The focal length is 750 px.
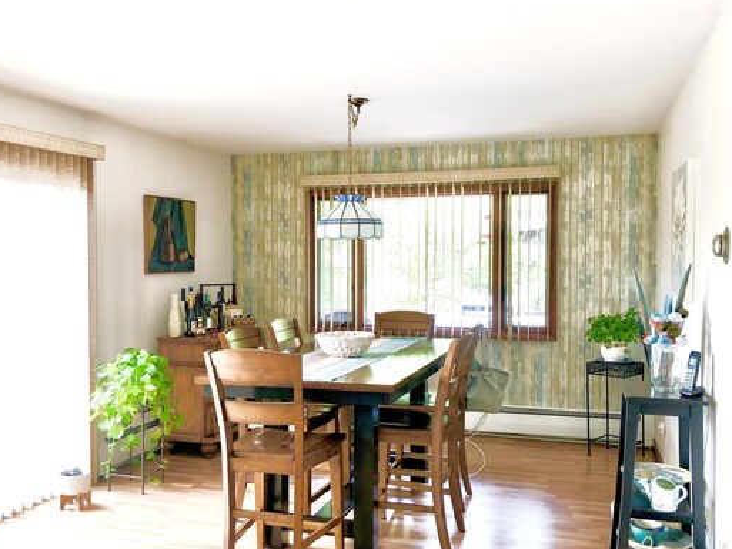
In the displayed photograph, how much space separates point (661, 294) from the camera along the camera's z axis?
535 cm

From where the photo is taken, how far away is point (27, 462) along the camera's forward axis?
4.23 m

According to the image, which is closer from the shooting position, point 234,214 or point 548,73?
point 548,73

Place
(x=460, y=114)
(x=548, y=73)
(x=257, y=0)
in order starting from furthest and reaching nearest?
(x=460, y=114), (x=548, y=73), (x=257, y=0)

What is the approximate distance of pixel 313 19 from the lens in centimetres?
304

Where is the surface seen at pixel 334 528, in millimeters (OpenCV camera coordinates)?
(-148, 1196, 3473)

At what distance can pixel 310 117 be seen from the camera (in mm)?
5052

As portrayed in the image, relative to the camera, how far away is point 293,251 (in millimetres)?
6700

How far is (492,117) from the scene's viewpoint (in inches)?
200

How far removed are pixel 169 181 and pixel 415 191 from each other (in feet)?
6.62

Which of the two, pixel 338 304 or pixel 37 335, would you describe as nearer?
pixel 37 335

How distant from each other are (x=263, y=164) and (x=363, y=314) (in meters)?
1.64

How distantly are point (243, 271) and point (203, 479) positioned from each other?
2.46 m

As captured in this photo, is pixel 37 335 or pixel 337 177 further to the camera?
pixel 337 177

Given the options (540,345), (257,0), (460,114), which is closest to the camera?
(257,0)

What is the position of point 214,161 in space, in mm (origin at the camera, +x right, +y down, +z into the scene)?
(-1330, -989, 6562)

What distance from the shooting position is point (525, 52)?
11.5 feet

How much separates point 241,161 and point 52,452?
10.8ft

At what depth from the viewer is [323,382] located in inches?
129

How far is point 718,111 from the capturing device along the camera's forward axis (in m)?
3.05

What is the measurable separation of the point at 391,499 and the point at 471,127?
8.85 ft

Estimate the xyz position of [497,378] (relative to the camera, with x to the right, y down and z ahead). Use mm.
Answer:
(871, 693, 4964)

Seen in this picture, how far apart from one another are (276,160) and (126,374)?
290 cm
